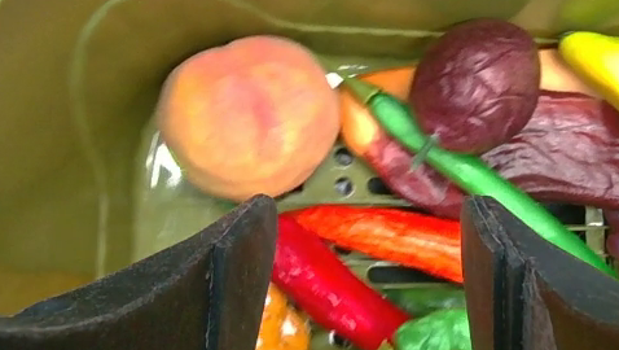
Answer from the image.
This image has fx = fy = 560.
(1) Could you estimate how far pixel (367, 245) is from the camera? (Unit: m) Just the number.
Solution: 0.277
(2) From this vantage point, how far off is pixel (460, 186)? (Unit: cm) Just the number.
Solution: 26.0
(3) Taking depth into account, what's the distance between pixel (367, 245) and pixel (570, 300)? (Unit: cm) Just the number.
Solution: 20.5
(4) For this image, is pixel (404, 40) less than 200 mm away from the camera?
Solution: No.
